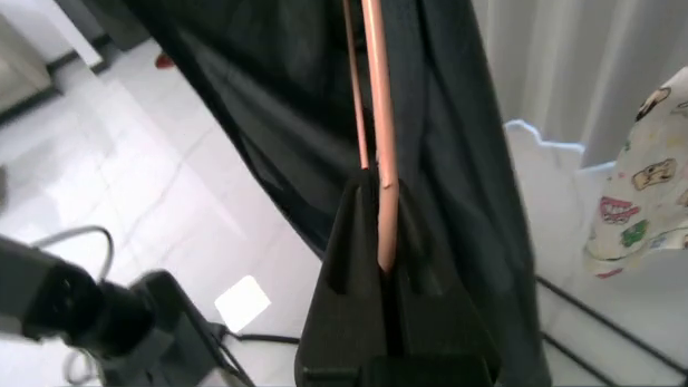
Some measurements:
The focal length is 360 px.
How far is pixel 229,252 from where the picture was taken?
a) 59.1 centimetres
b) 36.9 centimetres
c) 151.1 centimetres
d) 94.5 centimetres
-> c)
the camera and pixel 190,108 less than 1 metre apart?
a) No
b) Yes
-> a)
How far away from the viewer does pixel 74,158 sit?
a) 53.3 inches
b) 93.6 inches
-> b)
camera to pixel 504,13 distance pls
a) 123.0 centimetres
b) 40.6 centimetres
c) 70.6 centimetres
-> a)
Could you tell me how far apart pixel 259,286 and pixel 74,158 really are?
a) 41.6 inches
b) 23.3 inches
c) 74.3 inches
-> c)
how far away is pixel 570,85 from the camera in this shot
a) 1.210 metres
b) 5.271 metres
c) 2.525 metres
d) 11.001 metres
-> a)
